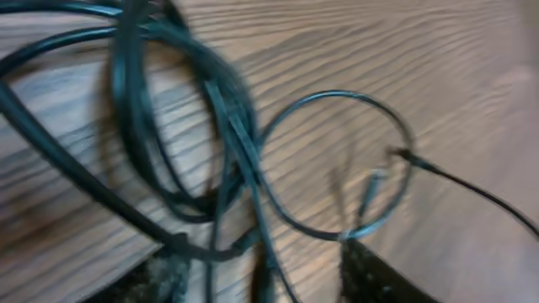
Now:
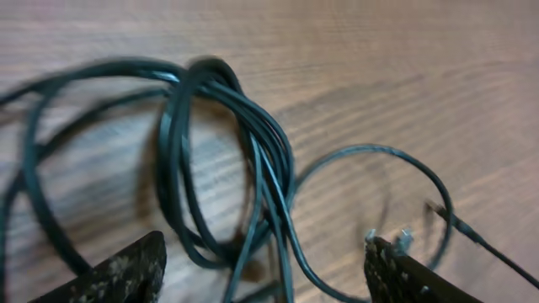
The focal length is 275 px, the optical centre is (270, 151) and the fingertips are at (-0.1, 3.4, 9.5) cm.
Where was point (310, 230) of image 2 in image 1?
[281, 180]
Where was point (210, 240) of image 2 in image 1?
[186, 196]
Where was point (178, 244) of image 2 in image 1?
[157, 200]
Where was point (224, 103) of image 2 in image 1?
[175, 48]
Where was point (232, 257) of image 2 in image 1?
[206, 211]
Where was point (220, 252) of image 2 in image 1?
[197, 207]
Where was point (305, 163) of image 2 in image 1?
[271, 114]
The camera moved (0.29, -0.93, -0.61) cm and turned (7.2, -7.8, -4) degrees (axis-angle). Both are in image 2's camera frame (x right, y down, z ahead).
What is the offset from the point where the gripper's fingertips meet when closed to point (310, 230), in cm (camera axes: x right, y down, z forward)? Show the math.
Match in image 1: (281, 180)
Lens distortion: small
With the camera's turn undone = (281, 180) rotated by (-7.2, 7.8, 4) degrees = (316, 218)
Disparity in y = 218 - 230 = -12 px
Pixels from centre = 218 - 151 = 67 px
Depth = (focal length * move down - pixels from centre * move ahead) / disparity = (275 * (-0.93) - 67 * (-0.61)) / (-12) = (-255.75 - (-40.87)) / (-12) = -214.88 / (-12) = 17.9 cm
Right of the camera = (x - centre x) * depth / focal length = (310 - 270) * 17.9 / 275 = 2.6 cm
Down from the camera = (y - centre y) * depth / focal length = (230 - 151) * 17.9 / 275 = 5.1 cm
From the fingertips = (right, down, depth) - fingertips = (2.6, 5.1, 17.9) - (-0.1, 3.4, 9.5) = (2.7, 1.7, 8.4) cm
Between the fingers? no
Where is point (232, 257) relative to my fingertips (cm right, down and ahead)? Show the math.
Match in image 1: (206, 211)
Lens distortion: small, but the point shifts too little to triangulate reliably
Depth ~ 15.0 cm
Right of the camera = (x - centre x) * depth / focal length = (232 - 270) * 15.0 / 275 = -2.1 cm
Down from the camera = (y - centre y) * depth / focal length = (257 - 151) * 15.0 / 275 = 5.8 cm
From the fingertips = (right, down, depth) - fingertips = (-2.1, 5.8, 15.0) - (-0.1, 3.4, 9.5) = (-2.0, 2.4, 5.5) cm
Between the fingers? no
